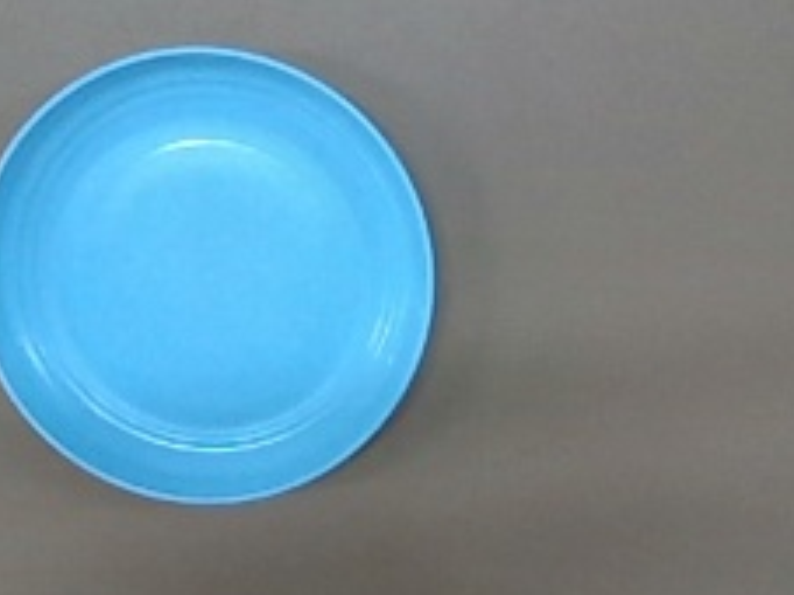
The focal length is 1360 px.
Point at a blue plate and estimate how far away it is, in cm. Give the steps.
Position in the image: (204, 278)
Edge pixels: (102, 479), (304, 75)
Apparent size = √((304 − 102)² + (479 − 75)²) = 452 px
Real size ≈ 19.7 cm
Distance from the camera = focal length × real size / apparent size = 1360 × 19.7 / 452 = 59.3 cm
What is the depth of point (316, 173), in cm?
58.7
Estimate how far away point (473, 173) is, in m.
0.60
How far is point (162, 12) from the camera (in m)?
0.58
